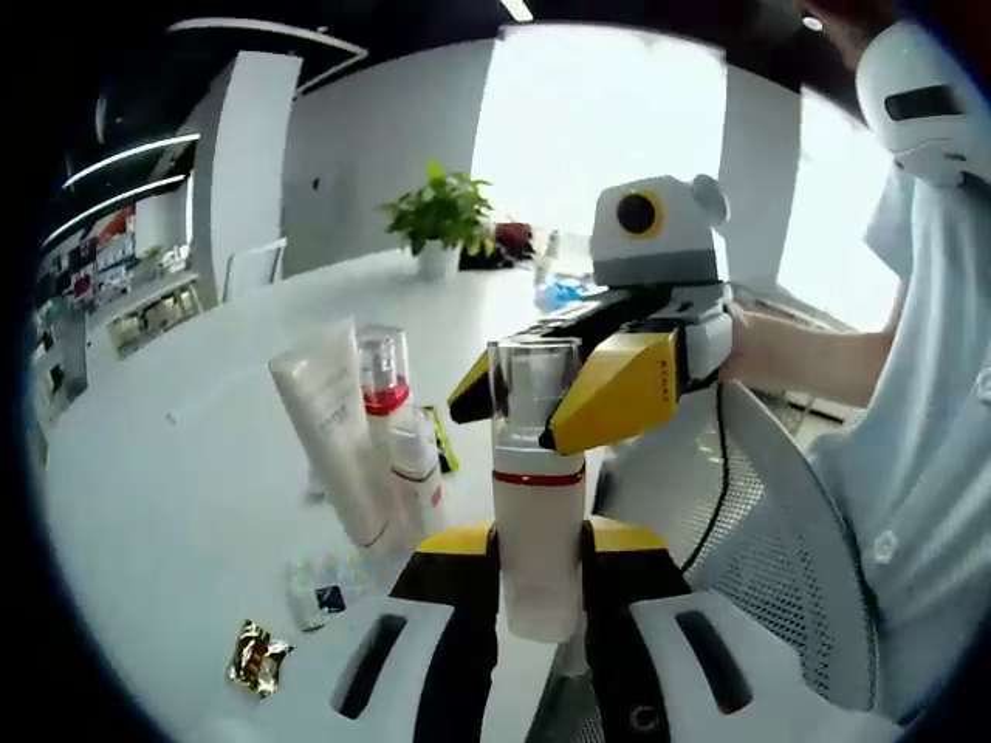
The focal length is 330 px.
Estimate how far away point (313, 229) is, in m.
2.275
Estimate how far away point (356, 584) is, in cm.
19.2
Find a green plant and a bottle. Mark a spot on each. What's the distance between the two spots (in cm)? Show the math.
Green plant: at (449, 209), depth ≈ 86.8 cm
Bottle: at (538, 483), depth ≈ 8.9 cm
Offset in the image plane ≈ 59.2 cm
Depth offset = 86.8 − 8.9 = 77.9 cm
Distance = √(offset in the image plane² + depth offset²) = √(59.2² + 77.9²) = 97.8 cm
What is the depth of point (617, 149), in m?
1.766
